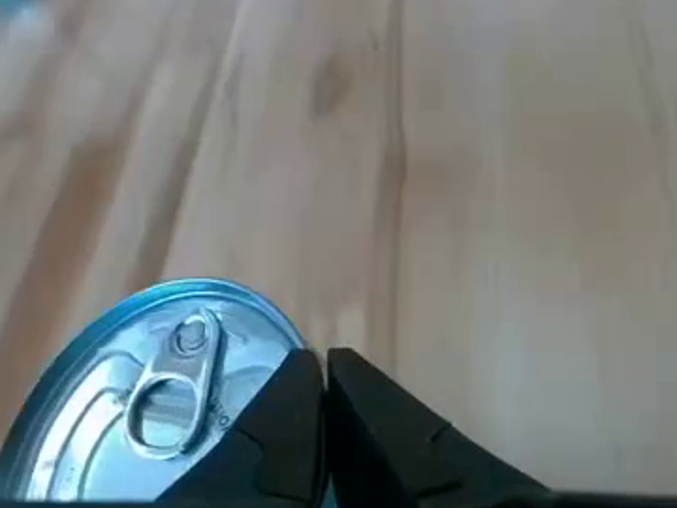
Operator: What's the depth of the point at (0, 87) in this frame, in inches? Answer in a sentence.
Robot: The camera is 15.8 inches from the point at (0, 87).
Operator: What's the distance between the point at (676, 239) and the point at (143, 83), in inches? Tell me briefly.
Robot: Just about 10.5 inches.
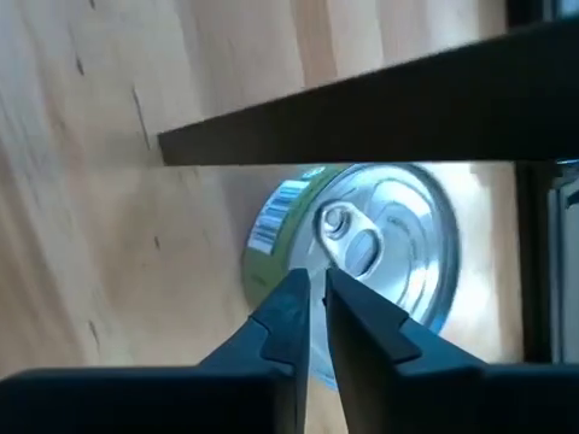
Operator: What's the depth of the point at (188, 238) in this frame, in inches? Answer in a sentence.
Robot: The camera is 5.5 inches from the point at (188, 238).
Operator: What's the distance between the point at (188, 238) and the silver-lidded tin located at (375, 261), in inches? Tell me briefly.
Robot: Just about 2.8 inches.
